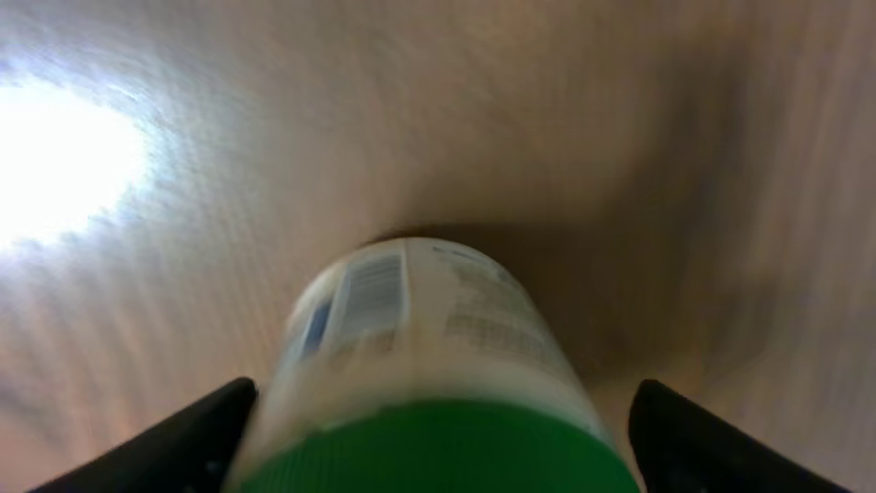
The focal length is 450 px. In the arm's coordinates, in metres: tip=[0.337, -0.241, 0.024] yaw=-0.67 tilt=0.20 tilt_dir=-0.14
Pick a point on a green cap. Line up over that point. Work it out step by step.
Green cap: pixel (438, 459)
Going straight down, the gripper lands at: (417, 325)
Error right in the picture ≈ -0.005 m (measured in the arm's xy plane; from this camera angle, the point appears right of the landing spot)
Error up in the picture ≈ 0.020 m (measured in the arm's xy plane; from this camera angle, the point appears below the landing spot)
Picture right, in the arm's axes = (cos(yaw), sin(yaw)) = (cos(-0.67), sin(-0.67)) = (0.784, -0.621)
Picture up, in the arm's axes = (-sin(yaw), cos(yaw)) = (0.621, 0.784)
Move = error right * picture right + error up * picture up = -0.005 * (0.784, -0.621) + 0.020 * (0.621, 0.784) = (0.009, 0.019) m
New position = tip + move = (0.337, -0.241) + (0.009, 0.019) = (0.346, -0.222) m
Length of the move = sqrt(0.009^2 + 0.019^2) = 0.021 m
Already lined up (within 0.02 m)? 0.021 >= 0.02, so no
